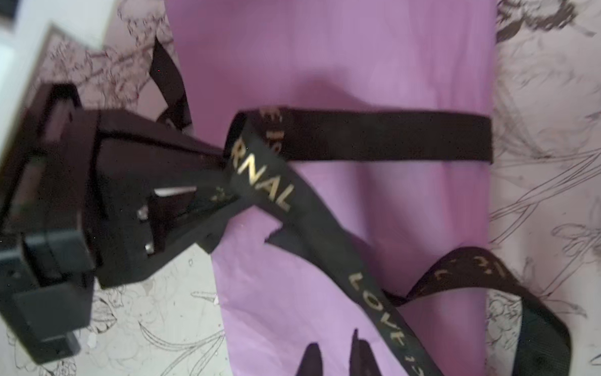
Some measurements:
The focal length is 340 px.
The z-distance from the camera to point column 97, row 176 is 13.3 cm.
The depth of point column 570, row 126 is 18.1 cm.
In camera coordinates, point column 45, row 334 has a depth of 13.4 cm.
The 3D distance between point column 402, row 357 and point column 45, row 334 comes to 13.9 cm.
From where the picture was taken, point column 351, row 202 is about 18.6 cm away.
